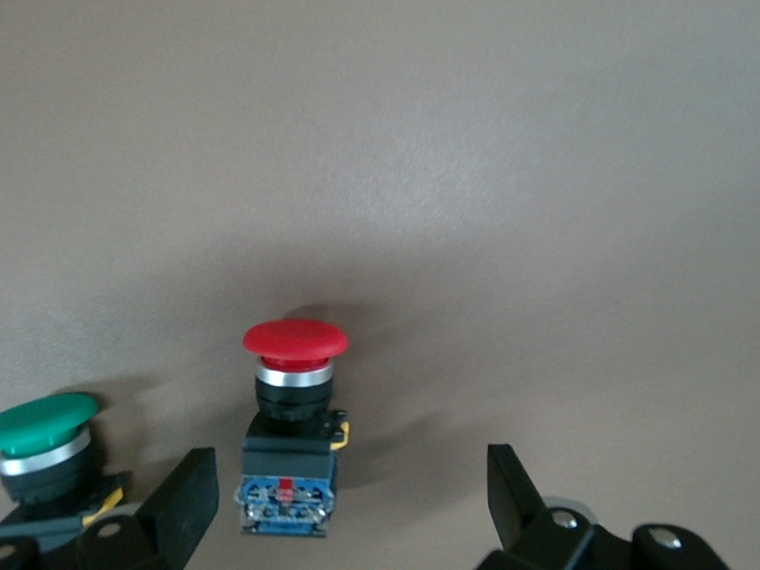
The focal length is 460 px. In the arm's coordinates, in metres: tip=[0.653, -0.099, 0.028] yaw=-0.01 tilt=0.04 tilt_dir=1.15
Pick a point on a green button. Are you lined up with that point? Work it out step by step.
Green button: at (38, 426)
Spot straight below the gripper: (356, 413)
Error right in the image ≈ -0.123 m
Error up in the image ≈ 0.006 m (measured in the arm's xy plane; from this camera angle, the point appears below the landing spot)
Image right, in the arm's axes = (cos(yaw), sin(yaw)) = (cos(-0.01), sin(-0.01)) = (1.000, -0.010)
Image up, in the arm's axes = (-sin(yaw), cos(yaw)) = (0.010, 1.000)
Move = error right × image right + error up × image up = -0.123 × (1.000, -0.010) + 0.006 × (0.010, 1.000) = (-0.123, 0.007) m
New position = tip + move = (0.653, -0.099) + (-0.123, 0.007) = (0.530, -0.092) m
Distance to move = √((-0.123)² + 0.007²) = 0.123 m
Lined up (within 0.02 m)? 0.123 ≥ 0.02, so no
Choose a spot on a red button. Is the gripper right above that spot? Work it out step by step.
Red button: at (291, 344)
Spot straight below the gripper: (356, 413)
Error right in the image ≈ -0.024 m
Error up in the image ≈ 0.037 m
Image right, in the arm's axes = (cos(yaw), sin(yaw)) = (cos(-0.01), sin(-0.01)) = (1.000, -0.010)
Image up, in the arm's axes = (-sin(yaw), cos(yaw)) = (0.010, 1.000)
Move = error right × image right + error up × image up = -0.024 × (1.000, -0.010) + 0.037 × (0.010, 1.000) = (-0.024, 0.037) m
New position = tip + move = (0.653, -0.099) + (-0.024, 0.037) = (0.629, -0.062) m
Distance to move = √((-0.024)² + 0.037²) = 0.044 m
Lined up (within 0.02 m)? 0.044 ≥ 0.02, so no
